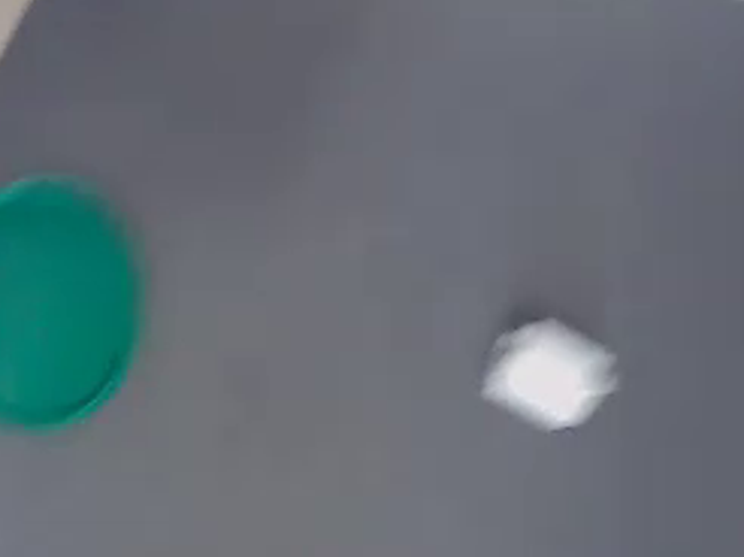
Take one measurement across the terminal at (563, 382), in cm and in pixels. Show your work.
True size ≈ 3.7 cm
Endpoints: (494, 345), (601, 403)
Apparent size = √((601 − 494)² + (403 − 345)²) = 122 px
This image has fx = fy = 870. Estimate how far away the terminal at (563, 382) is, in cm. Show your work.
Distance from the camera = focal length × true size / apparent size = 870 × 3.7 / 122 = 26.4 cm
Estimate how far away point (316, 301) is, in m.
0.26
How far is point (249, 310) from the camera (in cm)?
25.9
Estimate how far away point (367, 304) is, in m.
0.26
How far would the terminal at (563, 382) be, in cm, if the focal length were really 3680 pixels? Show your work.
Distance from the camera = focal length × true size / apparent size = 3680 × 3.7 / 122 = 111.6 cm
